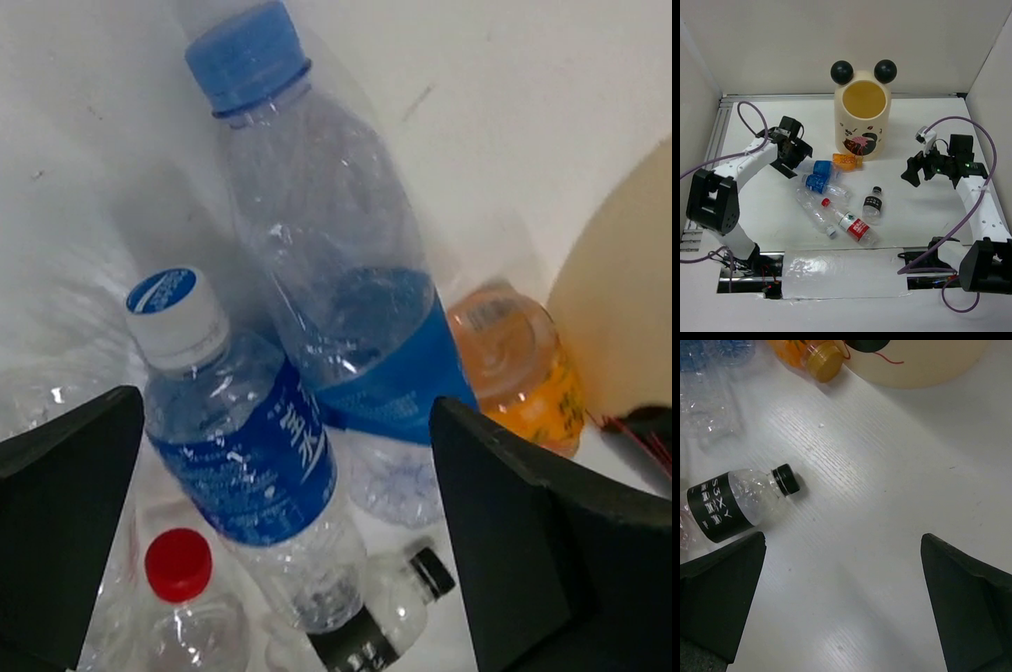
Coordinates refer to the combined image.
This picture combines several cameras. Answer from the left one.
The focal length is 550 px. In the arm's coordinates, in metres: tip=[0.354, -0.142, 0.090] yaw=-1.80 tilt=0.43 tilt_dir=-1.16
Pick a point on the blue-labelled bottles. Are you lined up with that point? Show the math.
Blue-labelled bottles: at (284, 560)
Going straight down, the gripper lands at: (215, 260)
Gap right in the picture ≈ 0.007 m
Gap up in the picture ≈ -0.119 m
Picture right, in the arm's axes = (cos(yaw), sin(yaw)) = (cos(-1.80), sin(-1.80)) = (-0.227, -0.974)
Picture up, in the arm's axes = (-sin(yaw), cos(yaw)) = (0.974, -0.227)
Move = gap right × picture right + gap up × picture up = 0.007 × (-0.227, -0.974) + (-0.119) × (0.974, -0.227) = (-0.117, 0.020) m
Goal = tip + move = (0.354, -0.142) + (-0.117, 0.020) = (0.237, -0.122) m
Length of the move = √((-0.117)² + 0.020²) = 0.119 m
Lined up (within 0.02 m)? 0.119 ≥ 0.02, so no
